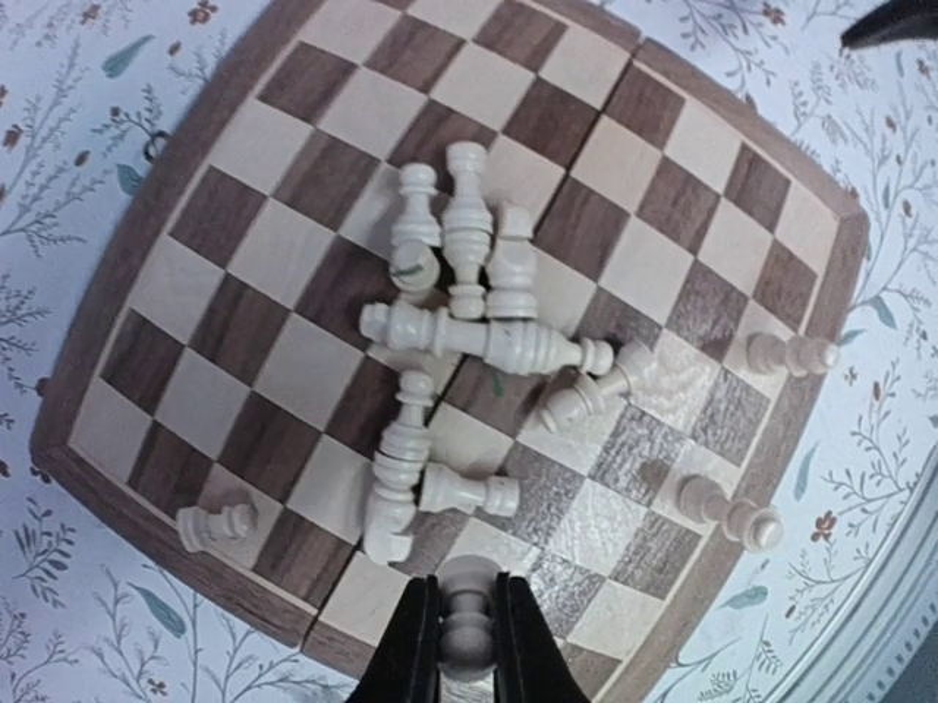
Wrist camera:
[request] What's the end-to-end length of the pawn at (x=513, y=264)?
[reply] 4 centimeters
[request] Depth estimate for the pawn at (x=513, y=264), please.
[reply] 15 centimeters
